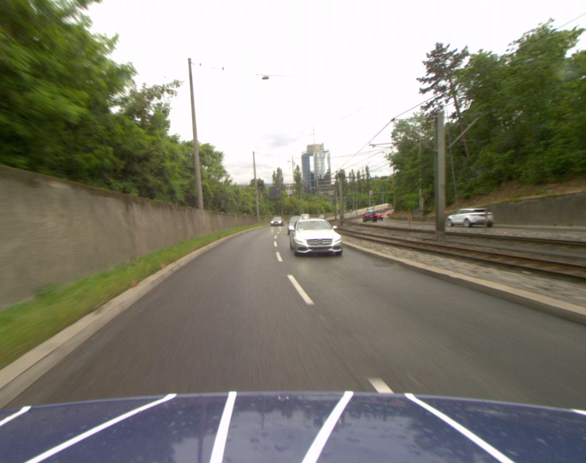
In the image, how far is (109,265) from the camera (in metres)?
8.36

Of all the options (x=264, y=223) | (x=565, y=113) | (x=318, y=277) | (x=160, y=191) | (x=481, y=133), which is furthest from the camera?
(x=264, y=223)

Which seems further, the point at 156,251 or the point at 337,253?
the point at 337,253

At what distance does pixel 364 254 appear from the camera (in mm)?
13951

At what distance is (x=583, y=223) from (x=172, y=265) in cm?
2749

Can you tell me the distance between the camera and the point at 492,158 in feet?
127

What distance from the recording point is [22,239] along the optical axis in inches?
199

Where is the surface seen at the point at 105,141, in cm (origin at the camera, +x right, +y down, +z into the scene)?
(-728, -346, 1209)

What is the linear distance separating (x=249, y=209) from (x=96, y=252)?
44183 mm

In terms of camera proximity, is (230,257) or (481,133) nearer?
(230,257)

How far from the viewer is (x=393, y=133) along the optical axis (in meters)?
61.1

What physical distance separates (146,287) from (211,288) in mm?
1512

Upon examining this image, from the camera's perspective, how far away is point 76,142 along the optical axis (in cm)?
1005

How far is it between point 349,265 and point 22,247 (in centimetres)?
890

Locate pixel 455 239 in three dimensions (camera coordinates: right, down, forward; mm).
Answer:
(7724, 360, 18819)

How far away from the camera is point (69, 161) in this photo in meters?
9.99

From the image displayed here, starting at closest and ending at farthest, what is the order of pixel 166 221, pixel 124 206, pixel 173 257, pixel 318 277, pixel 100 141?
1. pixel 318 277
2. pixel 124 206
3. pixel 173 257
4. pixel 100 141
5. pixel 166 221

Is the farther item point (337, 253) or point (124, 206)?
point (337, 253)

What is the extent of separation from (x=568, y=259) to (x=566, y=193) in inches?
772

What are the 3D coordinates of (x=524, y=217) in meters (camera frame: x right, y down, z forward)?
(17.89, -1.24, 31.30)

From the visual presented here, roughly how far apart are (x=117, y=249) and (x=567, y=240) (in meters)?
17.5

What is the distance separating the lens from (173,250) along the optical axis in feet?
45.3

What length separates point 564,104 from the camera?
32.6m
